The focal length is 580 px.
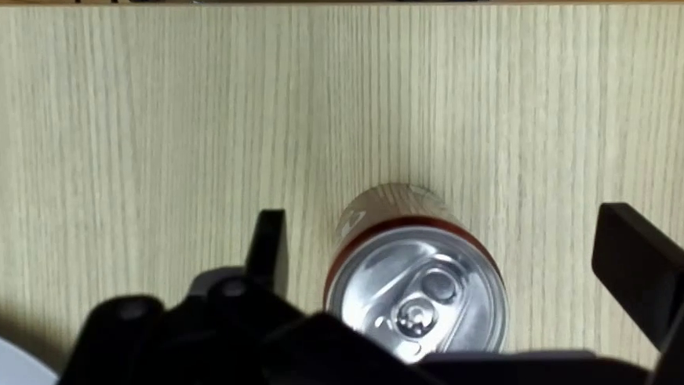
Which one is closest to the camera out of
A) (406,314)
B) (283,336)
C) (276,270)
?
(283,336)

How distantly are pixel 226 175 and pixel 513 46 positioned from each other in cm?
15.1

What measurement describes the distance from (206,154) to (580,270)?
0.622 feet

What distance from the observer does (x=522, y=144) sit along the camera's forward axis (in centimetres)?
27.6

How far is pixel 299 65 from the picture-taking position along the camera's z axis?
0.900ft

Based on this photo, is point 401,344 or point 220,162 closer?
point 401,344

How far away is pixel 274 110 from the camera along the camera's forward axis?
277 mm

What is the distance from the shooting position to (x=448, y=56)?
27.3 centimetres

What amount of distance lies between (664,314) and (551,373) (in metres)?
0.052

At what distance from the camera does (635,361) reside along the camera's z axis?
284 mm

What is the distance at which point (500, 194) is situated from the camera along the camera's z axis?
0.279m

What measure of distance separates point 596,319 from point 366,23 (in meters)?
0.181

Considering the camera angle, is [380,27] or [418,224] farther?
[380,27]

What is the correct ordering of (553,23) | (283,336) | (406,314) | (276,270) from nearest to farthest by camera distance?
(283,336) → (276,270) → (406,314) → (553,23)

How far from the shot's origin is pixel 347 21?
27.2 cm

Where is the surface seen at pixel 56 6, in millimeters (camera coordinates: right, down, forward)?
(-136, -89, 269)

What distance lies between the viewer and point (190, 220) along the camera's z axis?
28.3 cm

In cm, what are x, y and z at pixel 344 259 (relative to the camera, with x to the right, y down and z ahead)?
(0.1, 2.0, 17.8)

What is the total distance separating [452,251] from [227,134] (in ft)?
0.471

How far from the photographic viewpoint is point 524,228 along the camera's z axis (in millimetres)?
280

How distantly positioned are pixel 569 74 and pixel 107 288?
9.78 inches

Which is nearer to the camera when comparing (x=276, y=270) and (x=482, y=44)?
(x=276, y=270)

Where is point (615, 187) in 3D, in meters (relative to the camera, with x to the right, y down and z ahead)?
(0.130, -0.002, 0.277)
